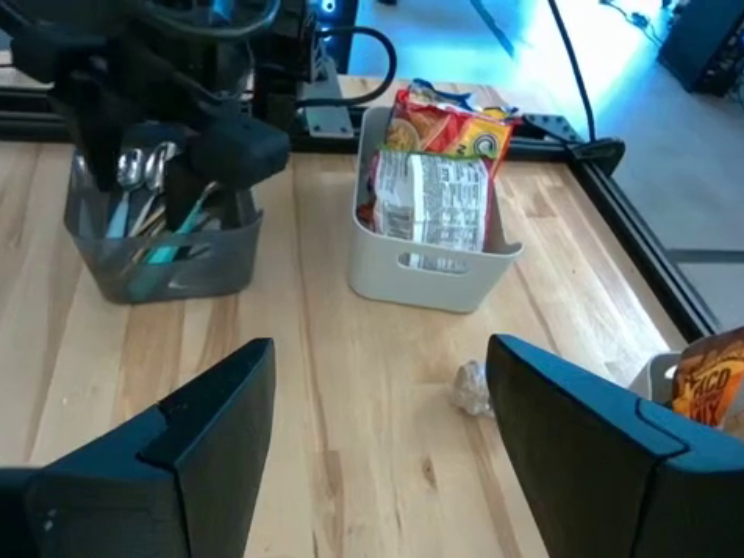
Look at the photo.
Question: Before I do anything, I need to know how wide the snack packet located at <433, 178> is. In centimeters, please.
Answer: ~9.3 cm

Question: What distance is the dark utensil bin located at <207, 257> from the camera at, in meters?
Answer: ~0.381 m

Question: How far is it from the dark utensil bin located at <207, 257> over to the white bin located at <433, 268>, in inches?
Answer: ~6.9 in

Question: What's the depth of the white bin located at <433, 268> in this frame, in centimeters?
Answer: ~40.5 cm

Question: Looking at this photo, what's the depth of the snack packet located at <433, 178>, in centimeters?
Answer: ~42.7 cm

